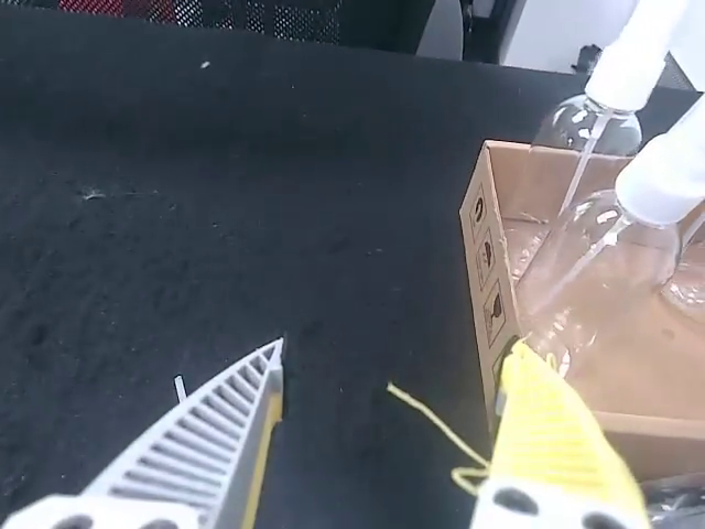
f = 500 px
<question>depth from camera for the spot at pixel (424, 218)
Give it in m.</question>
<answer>0.290</answer>
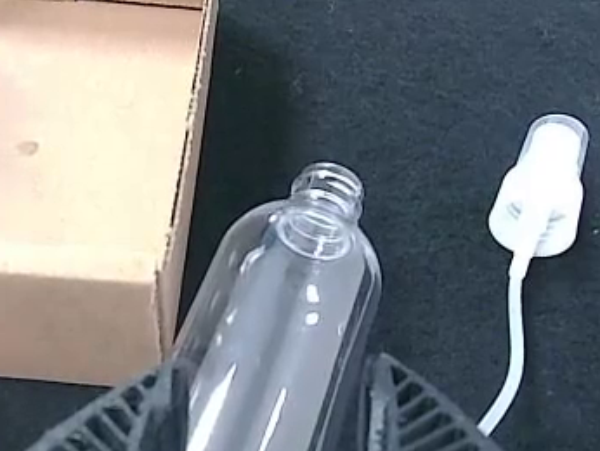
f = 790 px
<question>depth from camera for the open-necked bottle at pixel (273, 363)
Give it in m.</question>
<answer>0.166</answer>
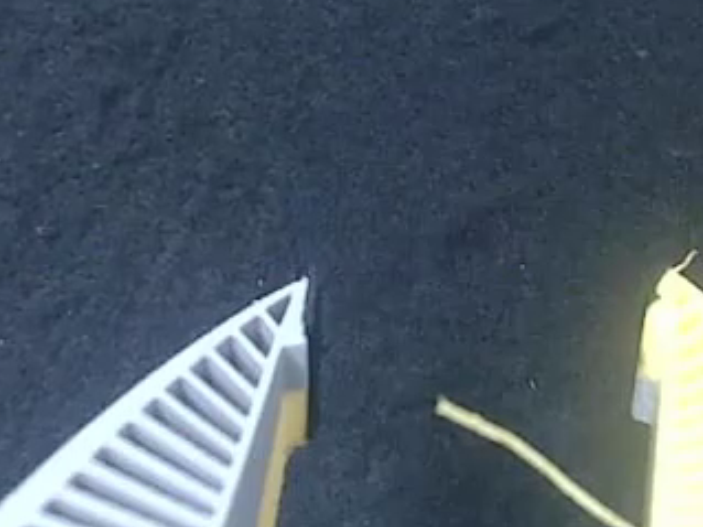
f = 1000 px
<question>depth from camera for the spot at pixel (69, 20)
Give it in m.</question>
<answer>0.219</answer>
